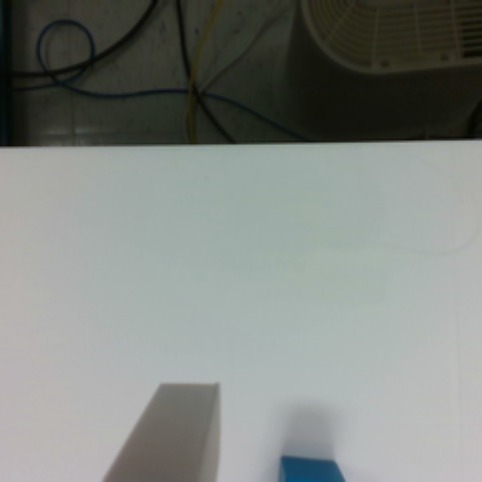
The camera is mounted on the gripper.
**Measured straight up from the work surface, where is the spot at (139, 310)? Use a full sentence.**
Relative to the work surface, the height of the spot at (139, 310) is 0.0 in.

